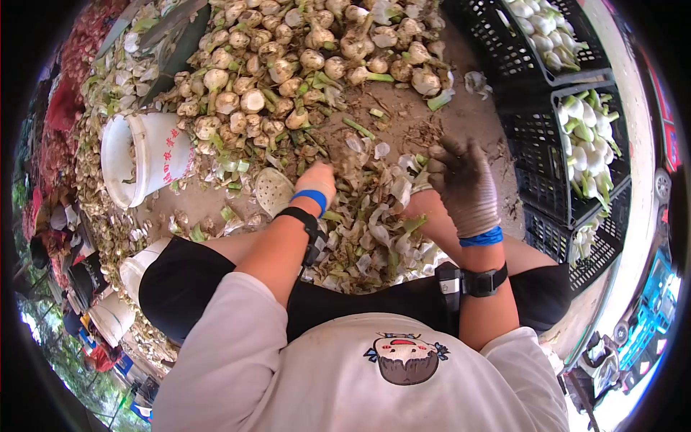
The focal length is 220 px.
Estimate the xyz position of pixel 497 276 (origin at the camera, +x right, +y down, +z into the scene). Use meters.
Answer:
(0.199, 0.072, 0.241)

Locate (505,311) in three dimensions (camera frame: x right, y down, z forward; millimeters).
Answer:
(222, 125, 237)

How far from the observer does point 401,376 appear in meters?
0.154

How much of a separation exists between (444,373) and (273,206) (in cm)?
48.0

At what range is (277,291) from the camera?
0.267 meters

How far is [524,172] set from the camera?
1.480ft

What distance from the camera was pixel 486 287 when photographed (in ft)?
0.786

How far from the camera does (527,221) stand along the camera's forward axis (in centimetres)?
52.5

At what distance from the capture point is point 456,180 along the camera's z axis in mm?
282

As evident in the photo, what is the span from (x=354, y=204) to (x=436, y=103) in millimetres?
324

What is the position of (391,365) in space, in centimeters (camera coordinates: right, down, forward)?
(3.7, 12.2, 15.9)

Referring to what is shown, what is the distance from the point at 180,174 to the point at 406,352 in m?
0.683

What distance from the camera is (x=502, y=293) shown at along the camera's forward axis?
0.241 metres

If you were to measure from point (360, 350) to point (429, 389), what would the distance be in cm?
7.2

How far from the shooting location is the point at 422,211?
0.451m

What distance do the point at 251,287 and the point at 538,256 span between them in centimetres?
44.5

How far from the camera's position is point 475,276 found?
0.253 m
